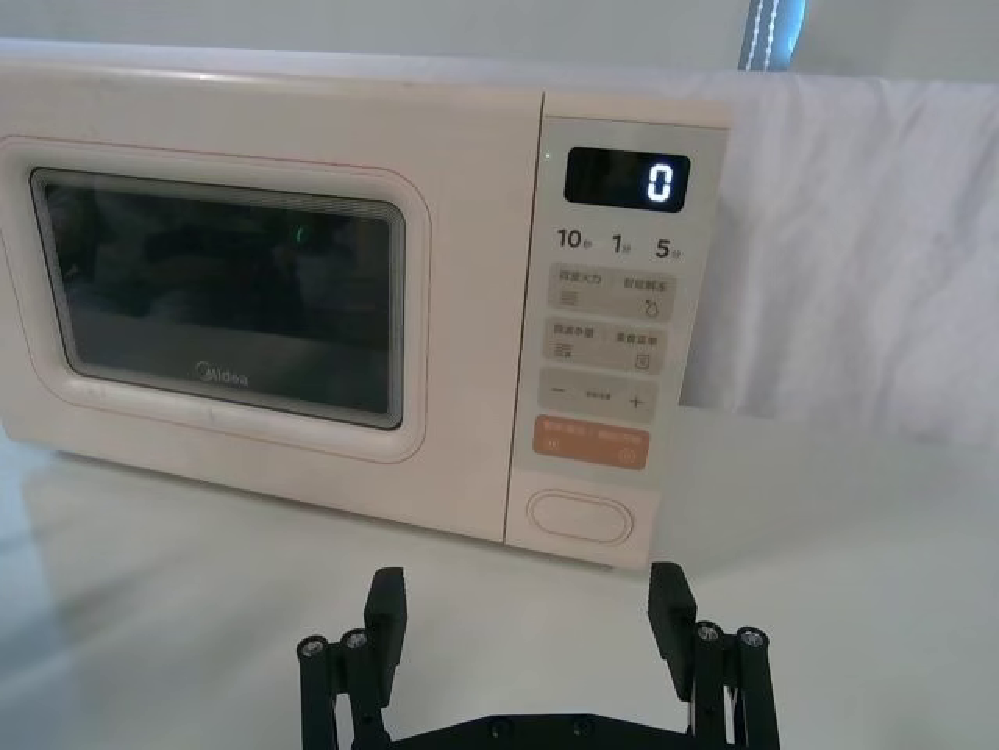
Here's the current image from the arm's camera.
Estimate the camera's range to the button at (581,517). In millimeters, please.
Looks like 334 mm.
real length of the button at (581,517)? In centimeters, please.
About 5.8 cm, I think.
